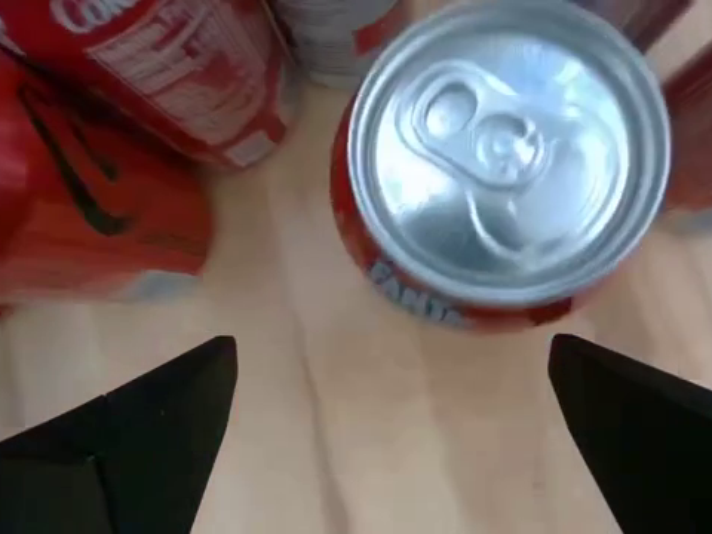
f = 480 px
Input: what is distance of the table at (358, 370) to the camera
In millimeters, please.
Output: The camera is 202 millimeters from the table at (358, 370).
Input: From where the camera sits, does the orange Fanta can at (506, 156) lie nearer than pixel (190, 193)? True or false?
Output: True
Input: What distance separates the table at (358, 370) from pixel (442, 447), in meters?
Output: It comes to 0.047 meters.
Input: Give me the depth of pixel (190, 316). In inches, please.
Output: I'd say 8.3 inches.
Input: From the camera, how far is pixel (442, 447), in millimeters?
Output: Close to 197 millimeters.
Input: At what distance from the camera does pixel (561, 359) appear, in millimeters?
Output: That's 102 millimeters.
